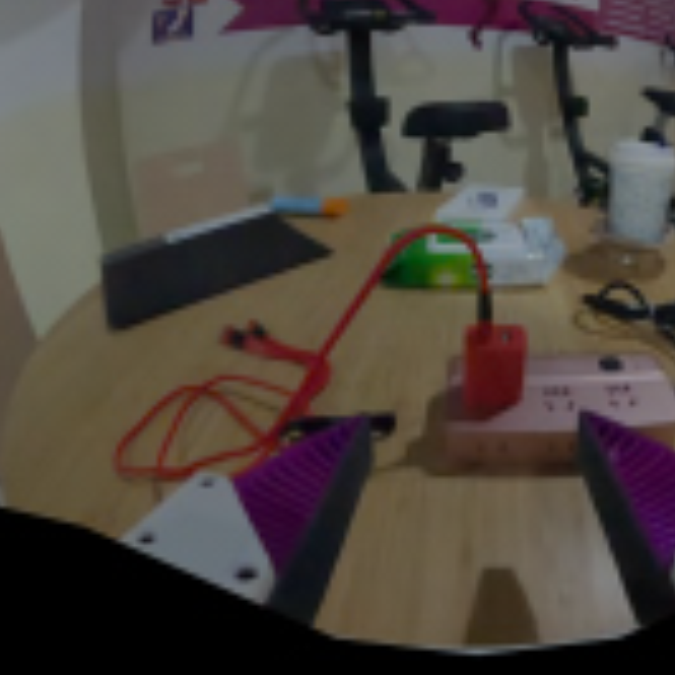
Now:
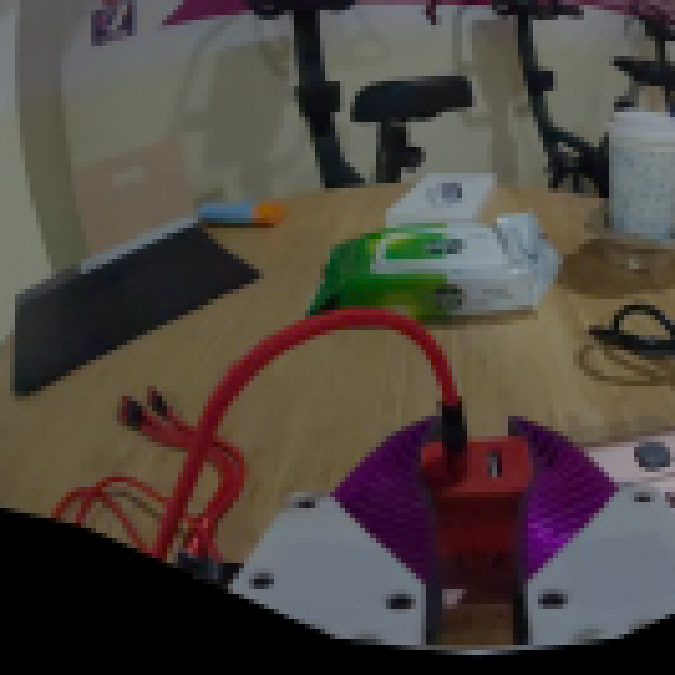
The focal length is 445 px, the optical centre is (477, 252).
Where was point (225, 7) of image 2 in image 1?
[282, 20]
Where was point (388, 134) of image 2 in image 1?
[432, 149]
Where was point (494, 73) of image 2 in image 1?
[532, 98]
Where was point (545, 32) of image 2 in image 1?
[581, 61]
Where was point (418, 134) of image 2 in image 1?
[459, 151]
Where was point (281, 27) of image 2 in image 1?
[334, 43]
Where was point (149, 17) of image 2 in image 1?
[209, 22]
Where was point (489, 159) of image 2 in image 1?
[523, 178]
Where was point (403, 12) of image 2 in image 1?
[449, 36]
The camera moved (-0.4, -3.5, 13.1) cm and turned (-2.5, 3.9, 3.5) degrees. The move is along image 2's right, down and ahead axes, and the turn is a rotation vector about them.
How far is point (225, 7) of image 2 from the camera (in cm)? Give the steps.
Same point in image 1: (282, 20)
Lens distortion: too large to triangulate
Estimated depth ≈ 137.8 cm
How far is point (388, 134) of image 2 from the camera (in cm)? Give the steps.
Same point in image 1: (432, 149)
Lens distortion: small
Without the rotation = (432, 149) rotated by (2.5, -3.9, -3.5) degrees = (394, 131)
Shift in x = 394 - 388 = 6 px, too small to triangulate
Estimated depth ≈ 110.4 cm
